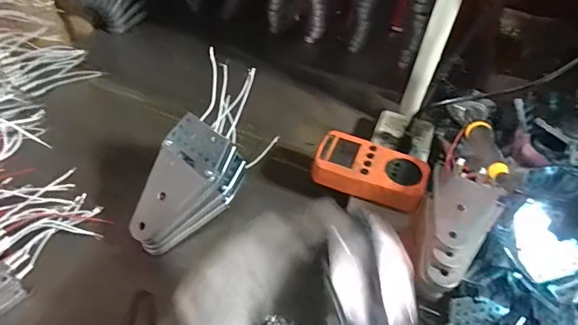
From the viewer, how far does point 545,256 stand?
410 millimetres

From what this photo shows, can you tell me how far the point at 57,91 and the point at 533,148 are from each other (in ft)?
2.16

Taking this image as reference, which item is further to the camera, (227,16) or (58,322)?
(227,16)

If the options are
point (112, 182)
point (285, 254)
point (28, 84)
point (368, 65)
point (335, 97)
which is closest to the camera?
point (285, 254)

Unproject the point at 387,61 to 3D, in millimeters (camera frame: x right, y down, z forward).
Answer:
(196, -202, 844)

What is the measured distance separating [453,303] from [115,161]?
44.6cm

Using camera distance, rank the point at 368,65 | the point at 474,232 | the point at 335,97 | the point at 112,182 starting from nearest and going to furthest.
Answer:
the point at 474,232
the point at 112,182
the point at 335,97
the point at 368,65

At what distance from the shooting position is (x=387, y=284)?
10.21 inches

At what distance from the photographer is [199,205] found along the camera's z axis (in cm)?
44.9

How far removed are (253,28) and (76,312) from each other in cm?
57.2

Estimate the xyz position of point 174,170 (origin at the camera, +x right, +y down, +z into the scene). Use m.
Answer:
(-0.117, 0.008, 0.433)

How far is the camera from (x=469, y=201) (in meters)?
0.43

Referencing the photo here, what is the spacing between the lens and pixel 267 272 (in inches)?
10.46

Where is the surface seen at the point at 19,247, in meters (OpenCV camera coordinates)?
(-0.273, 0.086, 0.429)

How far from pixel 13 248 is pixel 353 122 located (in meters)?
0.46

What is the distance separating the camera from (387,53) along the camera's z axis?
83.9 cm

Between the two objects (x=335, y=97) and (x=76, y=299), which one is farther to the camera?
(x=335, y=97)

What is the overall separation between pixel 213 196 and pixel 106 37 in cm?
44.2

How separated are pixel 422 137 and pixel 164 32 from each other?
0.49 metres

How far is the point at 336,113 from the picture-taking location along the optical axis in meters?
0.65

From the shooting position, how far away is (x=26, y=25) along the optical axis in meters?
0.57

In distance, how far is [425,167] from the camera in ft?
1.62

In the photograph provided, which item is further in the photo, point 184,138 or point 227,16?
point 227,16
